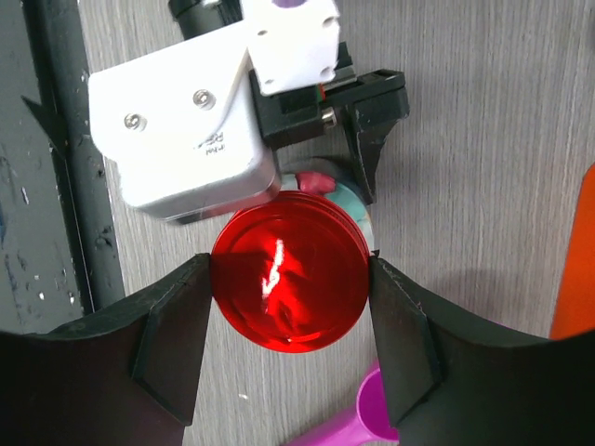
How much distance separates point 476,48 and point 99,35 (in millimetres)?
257

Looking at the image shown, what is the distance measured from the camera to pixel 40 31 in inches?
10.59

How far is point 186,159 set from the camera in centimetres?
9.4

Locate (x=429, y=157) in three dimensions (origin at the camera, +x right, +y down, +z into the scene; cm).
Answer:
(9.0, -4.5, 25.0)

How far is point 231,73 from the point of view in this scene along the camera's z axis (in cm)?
9.3

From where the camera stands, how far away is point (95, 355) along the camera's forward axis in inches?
2.38

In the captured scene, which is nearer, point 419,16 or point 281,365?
point 419,16

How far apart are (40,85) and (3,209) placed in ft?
0.356

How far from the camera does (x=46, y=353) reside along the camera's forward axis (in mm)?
49

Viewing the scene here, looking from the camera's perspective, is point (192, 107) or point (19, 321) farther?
point (19, 321)

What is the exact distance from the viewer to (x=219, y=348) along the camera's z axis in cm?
30.8

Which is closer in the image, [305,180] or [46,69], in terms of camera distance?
[305,180]

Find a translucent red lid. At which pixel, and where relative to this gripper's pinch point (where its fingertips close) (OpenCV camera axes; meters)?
(291, 278), offset (0.000, 0.003, -0.013)

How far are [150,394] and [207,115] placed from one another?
0.068 meters

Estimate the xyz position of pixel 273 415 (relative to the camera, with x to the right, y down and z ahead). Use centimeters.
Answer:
(-2.2, 17.0, 31.9)

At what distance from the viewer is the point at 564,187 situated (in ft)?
0.801

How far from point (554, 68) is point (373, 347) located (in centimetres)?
23.2

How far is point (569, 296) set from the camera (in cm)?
25.1
